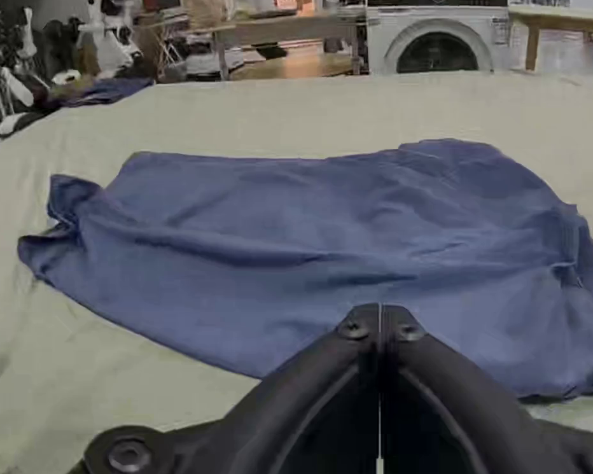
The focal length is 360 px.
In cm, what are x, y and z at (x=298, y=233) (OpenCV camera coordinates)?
(0.1, -0.3, 37.9)

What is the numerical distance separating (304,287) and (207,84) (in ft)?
3.325

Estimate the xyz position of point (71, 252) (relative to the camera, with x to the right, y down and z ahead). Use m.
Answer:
(-0.278, 0.034, 0.404)

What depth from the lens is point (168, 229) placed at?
40.5 cm

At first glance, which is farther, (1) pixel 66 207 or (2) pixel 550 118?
(2) pixel 550 118

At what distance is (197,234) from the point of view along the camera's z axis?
386 millimetres

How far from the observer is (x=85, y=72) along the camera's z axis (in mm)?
4082

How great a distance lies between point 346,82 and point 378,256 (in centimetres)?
74.7

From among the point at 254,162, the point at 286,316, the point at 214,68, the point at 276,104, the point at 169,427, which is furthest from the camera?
the point at 214,68

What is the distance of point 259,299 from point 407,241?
0.484ft

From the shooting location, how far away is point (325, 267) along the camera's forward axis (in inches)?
12.67

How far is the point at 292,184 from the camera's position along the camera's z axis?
0.456 meters

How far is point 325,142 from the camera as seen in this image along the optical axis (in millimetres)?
588

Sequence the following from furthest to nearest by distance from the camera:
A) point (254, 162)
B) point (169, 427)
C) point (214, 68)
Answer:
point (214, 68) → point (254, 162) → point (169, 427)

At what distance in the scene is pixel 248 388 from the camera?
259 millimetres

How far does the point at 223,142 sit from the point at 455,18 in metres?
1.063

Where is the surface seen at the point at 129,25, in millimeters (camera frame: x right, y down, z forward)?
(-2012, -2181, 3368)

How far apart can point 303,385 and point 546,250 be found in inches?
10.63

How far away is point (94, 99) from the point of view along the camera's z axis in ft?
3.510

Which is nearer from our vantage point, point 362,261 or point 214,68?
point 362,261

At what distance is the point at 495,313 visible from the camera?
249mm

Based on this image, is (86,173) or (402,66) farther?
(402,66)

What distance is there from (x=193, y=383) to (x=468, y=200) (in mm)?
316
